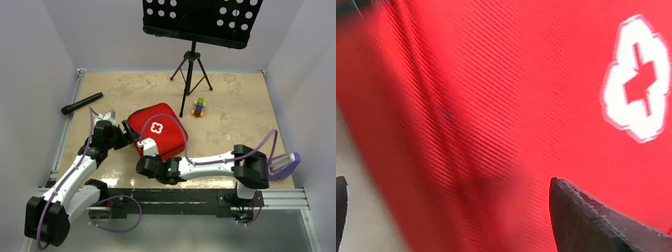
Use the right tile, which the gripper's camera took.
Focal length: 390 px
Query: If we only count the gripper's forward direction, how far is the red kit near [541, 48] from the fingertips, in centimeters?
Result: 4.9 cm
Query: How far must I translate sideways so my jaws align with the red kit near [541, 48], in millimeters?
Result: 39 mm to the right
